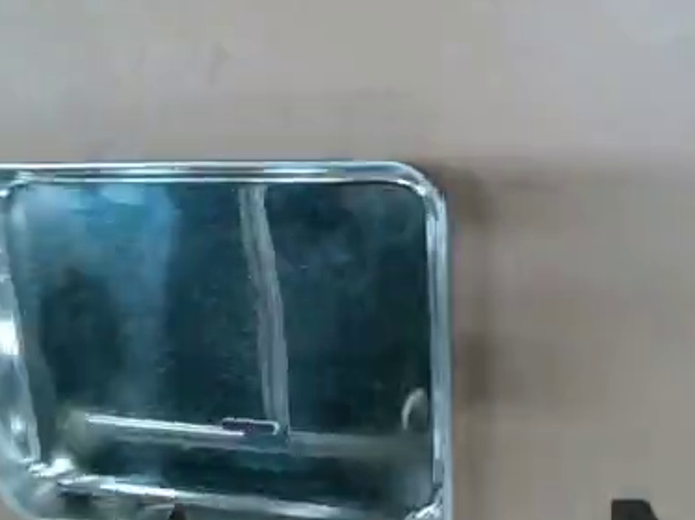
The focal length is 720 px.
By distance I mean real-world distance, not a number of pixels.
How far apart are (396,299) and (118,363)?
6.55 inches

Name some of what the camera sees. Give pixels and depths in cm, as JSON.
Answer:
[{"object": "tray", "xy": [210, 344], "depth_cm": 39.9}]

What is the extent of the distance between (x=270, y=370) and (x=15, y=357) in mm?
156

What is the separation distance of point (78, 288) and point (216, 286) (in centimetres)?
8.2

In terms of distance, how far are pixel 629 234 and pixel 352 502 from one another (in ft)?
0.68

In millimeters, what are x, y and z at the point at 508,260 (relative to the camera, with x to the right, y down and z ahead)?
(78, 0, 342)

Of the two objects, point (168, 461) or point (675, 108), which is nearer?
point (675, 108)

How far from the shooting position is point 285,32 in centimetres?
35.3

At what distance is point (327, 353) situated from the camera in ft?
1.25

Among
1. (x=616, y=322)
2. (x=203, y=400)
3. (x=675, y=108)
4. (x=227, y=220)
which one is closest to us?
(x=675, y=108)

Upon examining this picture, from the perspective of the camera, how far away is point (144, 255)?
399 mm

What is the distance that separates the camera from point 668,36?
298 millimetres

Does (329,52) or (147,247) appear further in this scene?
(147,247)

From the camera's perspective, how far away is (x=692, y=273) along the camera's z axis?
316 mm

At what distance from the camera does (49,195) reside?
40.8 centimetres

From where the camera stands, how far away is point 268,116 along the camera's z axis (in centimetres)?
36.5

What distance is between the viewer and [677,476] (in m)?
0.34

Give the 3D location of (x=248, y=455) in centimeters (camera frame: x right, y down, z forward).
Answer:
(-5.4, 10.8, 40.9)
